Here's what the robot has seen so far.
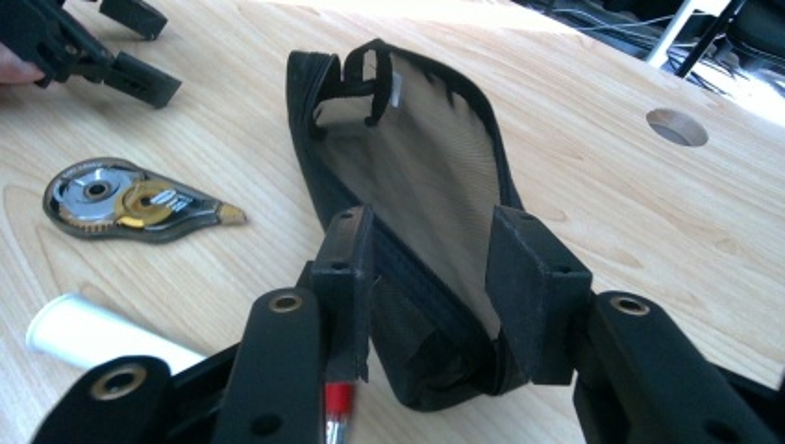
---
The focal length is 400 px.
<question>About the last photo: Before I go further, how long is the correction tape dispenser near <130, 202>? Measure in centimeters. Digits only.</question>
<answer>9.5</answer>
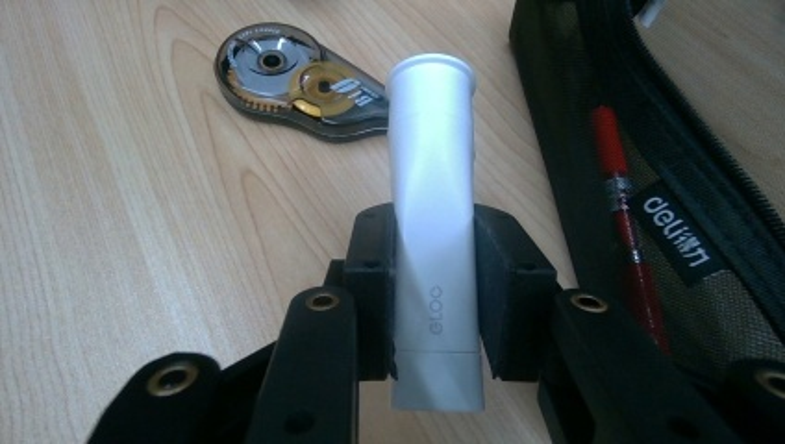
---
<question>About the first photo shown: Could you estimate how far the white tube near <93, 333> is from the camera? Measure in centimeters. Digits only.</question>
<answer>16.2</answer>
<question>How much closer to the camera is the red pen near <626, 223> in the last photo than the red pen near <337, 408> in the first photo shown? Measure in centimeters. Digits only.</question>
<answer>6.3</answer>
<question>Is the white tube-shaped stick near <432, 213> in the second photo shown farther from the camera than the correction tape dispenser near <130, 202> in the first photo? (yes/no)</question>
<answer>no</answer>
